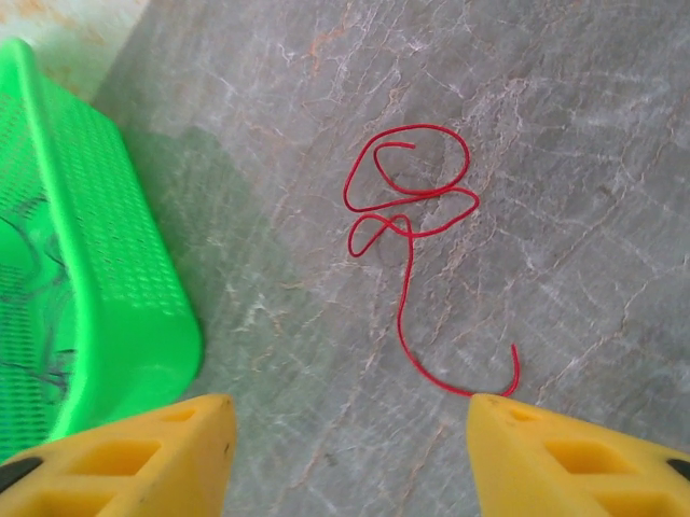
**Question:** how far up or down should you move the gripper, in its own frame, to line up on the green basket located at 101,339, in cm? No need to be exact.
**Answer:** It's 5 centimetres down in the gripper's frame.

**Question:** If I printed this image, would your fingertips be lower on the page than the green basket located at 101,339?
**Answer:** Yes.

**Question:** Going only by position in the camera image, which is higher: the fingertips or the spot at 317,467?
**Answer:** In the camera image, the fingertips appear higher than the spot at 317,467.

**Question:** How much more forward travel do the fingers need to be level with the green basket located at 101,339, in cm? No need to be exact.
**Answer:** Roughly 9 centimetres.

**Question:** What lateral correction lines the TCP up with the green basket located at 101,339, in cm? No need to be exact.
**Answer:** I'd say 12 centimetres left.

